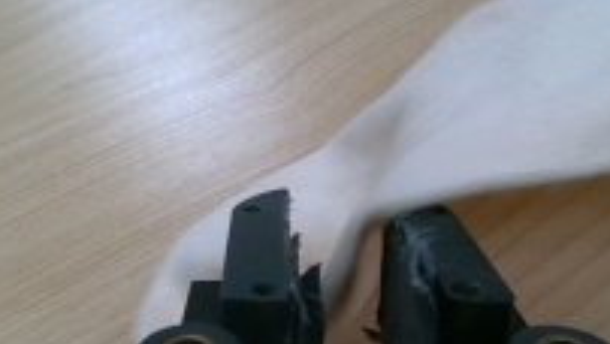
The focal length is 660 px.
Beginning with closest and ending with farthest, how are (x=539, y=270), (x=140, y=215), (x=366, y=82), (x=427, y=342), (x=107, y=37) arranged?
(x=427, y=342), (x=539, y=270), (x=140, y=215), (x=366, y=82), (x=107, y=37)

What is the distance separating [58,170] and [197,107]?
44 mm

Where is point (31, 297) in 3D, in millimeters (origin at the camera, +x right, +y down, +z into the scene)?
(-66, 30, 153)

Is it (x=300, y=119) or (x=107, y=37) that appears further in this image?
(x=107, y=37)

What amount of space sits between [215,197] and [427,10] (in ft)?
0.30

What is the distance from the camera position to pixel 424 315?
0.261ft

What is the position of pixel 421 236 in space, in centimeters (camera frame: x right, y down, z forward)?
(1.6, 0.9, 9.0)

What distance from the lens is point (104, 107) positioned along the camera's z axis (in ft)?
0.66

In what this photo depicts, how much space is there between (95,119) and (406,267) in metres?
0.14

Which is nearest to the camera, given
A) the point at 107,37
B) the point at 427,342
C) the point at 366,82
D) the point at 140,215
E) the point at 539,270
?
the point at 427,342

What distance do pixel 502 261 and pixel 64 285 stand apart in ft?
0.33

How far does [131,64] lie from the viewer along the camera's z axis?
0.21 metres

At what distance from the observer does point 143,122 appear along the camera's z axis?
192mm

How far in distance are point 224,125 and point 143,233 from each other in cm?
4.1

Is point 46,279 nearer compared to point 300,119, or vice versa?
point 46,279

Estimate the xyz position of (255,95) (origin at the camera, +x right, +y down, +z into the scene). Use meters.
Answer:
(-0.015, -0.022, 0.193)

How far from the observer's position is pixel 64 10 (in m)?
0.24

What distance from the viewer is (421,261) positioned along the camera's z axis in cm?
8.6

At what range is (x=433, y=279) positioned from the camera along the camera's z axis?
0.262 feet

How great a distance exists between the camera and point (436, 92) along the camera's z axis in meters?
0.13

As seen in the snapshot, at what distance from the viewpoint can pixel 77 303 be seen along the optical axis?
5.90 inches

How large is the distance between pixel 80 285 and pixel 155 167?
0.04 m
